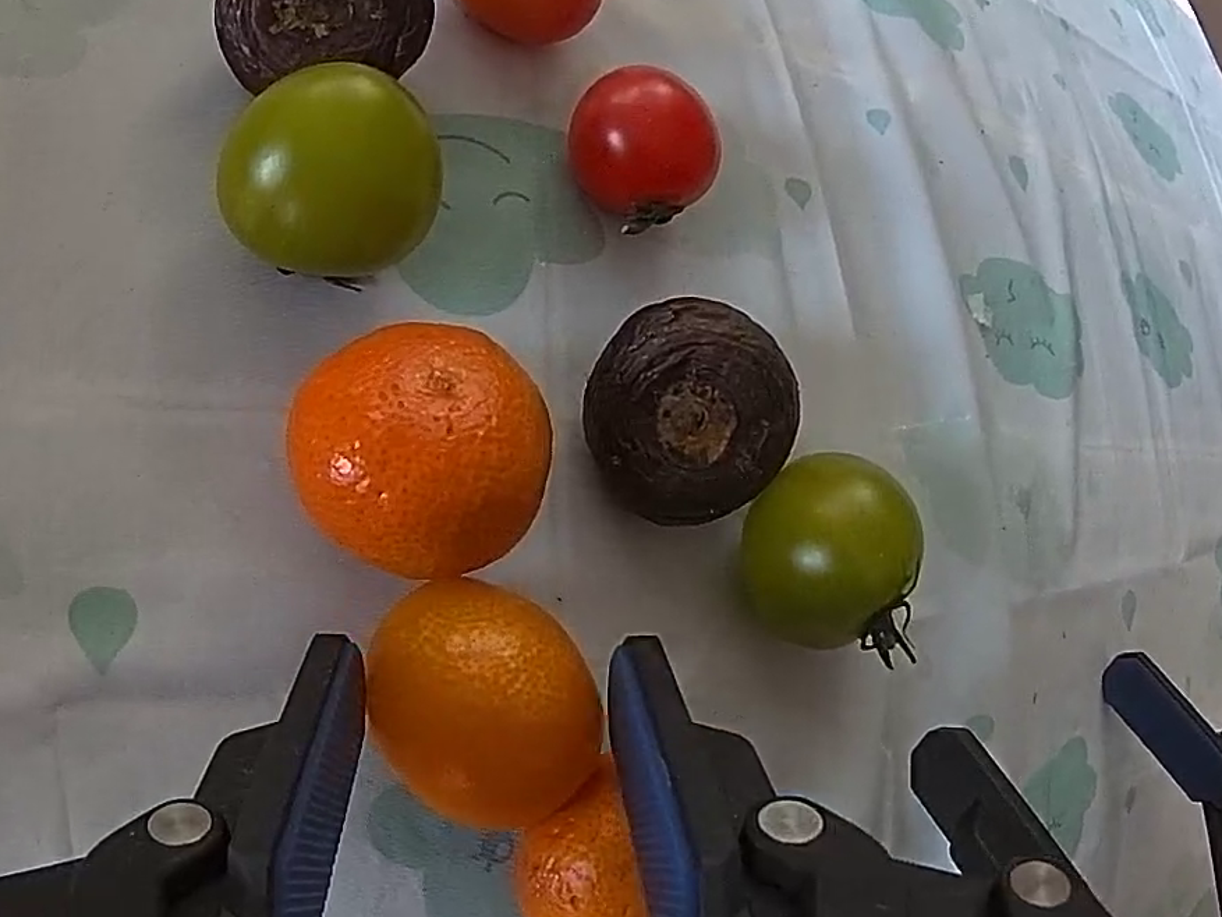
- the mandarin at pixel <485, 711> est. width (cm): 3.2
